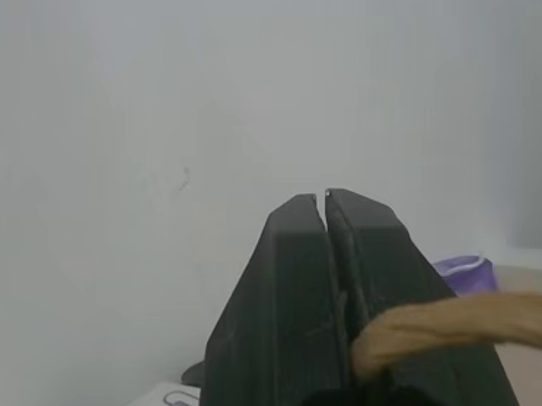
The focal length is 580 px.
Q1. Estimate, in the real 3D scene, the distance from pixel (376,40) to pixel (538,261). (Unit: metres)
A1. I'd say 0.399 m.

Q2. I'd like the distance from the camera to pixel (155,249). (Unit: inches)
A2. That's 25.9 in.

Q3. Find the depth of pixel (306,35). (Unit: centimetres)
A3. Looks like 76.5 cm.

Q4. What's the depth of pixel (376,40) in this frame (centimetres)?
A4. Roughly 81.0 cm from the viewpoint.

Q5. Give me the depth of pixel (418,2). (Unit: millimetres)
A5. Pixel (418,2) sits about 842 mm away.

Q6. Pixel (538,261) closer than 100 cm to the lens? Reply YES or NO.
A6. YES

